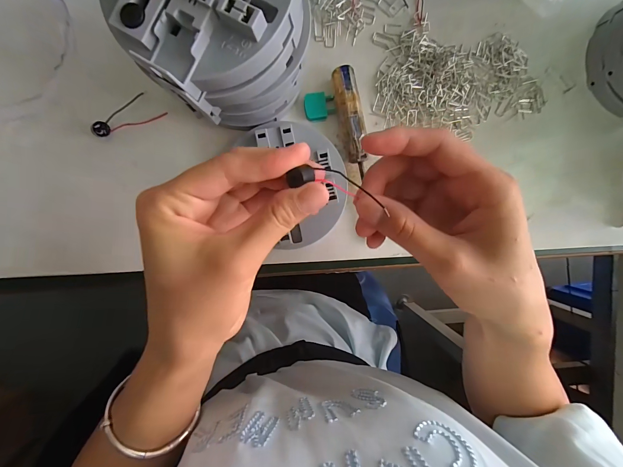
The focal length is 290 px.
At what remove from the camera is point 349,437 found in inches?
6.83

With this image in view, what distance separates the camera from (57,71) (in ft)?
0.753

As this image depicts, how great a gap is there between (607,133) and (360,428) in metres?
0.346

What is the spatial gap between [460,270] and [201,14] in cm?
17.9

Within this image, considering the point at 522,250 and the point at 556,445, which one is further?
the point at 556,445

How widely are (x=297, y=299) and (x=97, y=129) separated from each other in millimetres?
300

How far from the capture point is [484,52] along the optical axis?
0.260 m

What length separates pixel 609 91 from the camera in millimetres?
263

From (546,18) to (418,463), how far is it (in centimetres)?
36.2

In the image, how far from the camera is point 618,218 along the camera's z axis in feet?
0.943

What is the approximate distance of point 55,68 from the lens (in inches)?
9.02

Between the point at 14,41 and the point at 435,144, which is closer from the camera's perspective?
the point at 435,144

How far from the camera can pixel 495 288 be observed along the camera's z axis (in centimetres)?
15.1

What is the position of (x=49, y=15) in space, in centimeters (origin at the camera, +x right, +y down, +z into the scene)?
(-19.4, -16.2, 21.8)

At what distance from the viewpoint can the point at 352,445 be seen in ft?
0.555

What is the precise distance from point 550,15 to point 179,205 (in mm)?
347

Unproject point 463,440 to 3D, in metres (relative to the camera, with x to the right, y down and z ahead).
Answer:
(0.087, 0.119, 0.169)

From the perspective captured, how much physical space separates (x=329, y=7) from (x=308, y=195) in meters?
0.202

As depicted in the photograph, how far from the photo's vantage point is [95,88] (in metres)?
0.233

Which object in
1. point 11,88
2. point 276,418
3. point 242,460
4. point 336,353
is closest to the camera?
point 242,460

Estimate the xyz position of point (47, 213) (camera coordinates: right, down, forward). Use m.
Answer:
(-0.218, -0.017, 0.242)

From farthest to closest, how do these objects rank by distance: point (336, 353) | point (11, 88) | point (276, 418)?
point (336, 353), point (11, 88), point (276, 418)

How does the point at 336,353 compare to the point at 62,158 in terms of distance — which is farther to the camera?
the point at 336,353
